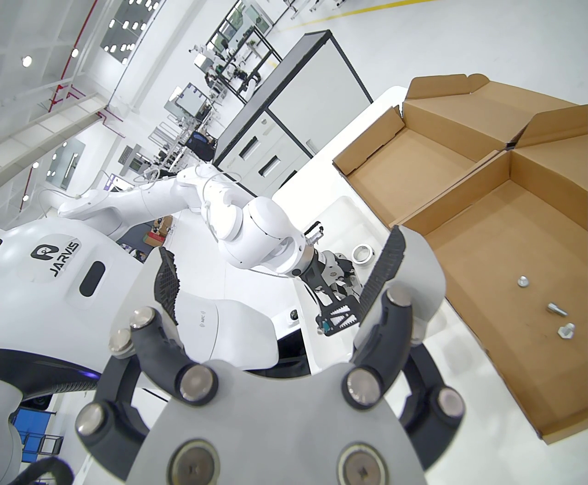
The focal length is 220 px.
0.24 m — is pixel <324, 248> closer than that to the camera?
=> No
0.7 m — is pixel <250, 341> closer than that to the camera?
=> Yes
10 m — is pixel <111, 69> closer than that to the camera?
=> Yes
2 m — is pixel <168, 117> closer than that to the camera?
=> No
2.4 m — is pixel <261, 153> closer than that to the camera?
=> Yes
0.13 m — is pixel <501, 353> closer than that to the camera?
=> No
